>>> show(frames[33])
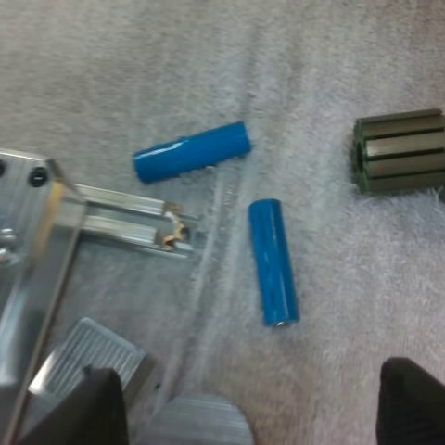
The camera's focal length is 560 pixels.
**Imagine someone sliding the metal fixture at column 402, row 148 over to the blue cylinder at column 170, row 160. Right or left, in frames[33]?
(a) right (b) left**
b

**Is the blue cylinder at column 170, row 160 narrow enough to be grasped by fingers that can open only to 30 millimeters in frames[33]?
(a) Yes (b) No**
a

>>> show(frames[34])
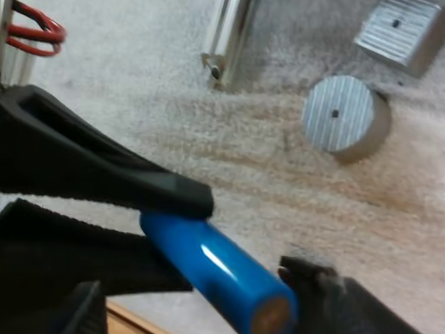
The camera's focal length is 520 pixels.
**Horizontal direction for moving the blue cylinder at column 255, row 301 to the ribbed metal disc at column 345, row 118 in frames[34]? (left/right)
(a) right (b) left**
a

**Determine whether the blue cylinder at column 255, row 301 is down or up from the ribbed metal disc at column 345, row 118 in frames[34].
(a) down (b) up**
a

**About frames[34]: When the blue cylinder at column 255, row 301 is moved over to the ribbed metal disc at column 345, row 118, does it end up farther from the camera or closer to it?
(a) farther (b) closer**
a

